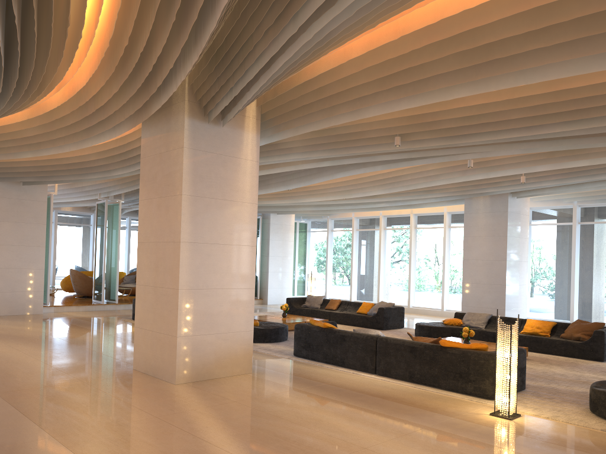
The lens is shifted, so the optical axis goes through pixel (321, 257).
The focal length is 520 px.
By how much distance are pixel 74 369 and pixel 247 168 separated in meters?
3.85

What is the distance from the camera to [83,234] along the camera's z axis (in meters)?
22.8

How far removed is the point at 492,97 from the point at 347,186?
7.47 m

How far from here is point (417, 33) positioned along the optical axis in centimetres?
525

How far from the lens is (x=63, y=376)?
716 centimetres

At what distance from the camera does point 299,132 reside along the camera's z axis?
7558 mm

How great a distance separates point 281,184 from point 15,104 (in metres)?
6.65

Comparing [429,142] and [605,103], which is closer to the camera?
[605,103]

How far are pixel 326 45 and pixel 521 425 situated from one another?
4386mm

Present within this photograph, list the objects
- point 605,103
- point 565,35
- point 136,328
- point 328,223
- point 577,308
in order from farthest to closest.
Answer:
point 328,223
point 577,308
point 136,328
point 605,103
point 565,35

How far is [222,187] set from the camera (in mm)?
7333

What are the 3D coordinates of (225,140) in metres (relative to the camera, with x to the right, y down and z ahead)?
(-1.35, -1.63, 7.36)

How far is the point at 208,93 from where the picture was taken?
6.67m

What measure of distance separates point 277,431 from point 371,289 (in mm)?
15024

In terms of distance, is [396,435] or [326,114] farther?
[326,114]

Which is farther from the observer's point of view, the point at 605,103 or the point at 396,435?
the point at 605,103

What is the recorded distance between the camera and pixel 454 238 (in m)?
17.4

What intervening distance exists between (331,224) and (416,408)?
15.7 meters

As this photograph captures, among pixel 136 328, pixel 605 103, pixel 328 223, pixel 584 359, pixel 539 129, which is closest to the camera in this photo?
pixel 605 103

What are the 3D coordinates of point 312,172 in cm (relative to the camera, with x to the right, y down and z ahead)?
(-20, -190, 1182)

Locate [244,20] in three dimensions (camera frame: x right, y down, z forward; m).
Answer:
(-0.72, -2.20, 4.88)

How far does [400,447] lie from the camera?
4.76 meters

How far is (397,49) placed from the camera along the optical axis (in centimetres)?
546
